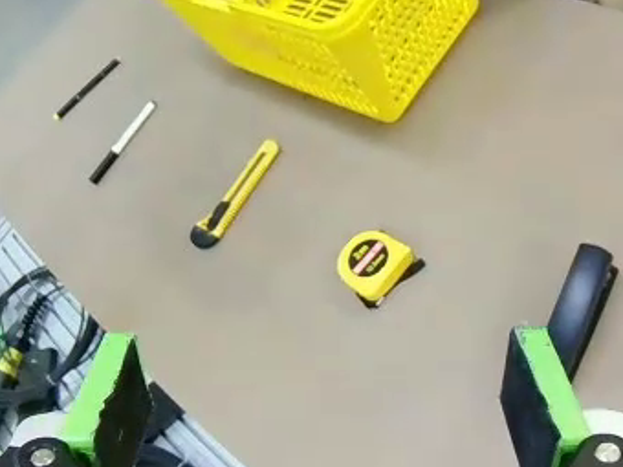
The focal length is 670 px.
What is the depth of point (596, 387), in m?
0.474
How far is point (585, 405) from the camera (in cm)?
47.0
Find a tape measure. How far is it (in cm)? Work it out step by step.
Pixel: (378, 262)
Edge pixels: (350, 286), (399, 242)
Size in pixels = √((399 − 350)² + (286 − 242)²) = 66 px
Actual size ≈ 6.0 cm
Distance from the camera = focal length × actual size / size in pixels = 670 × 6.0 / 66 = 60.9 cm
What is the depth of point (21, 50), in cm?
302.5
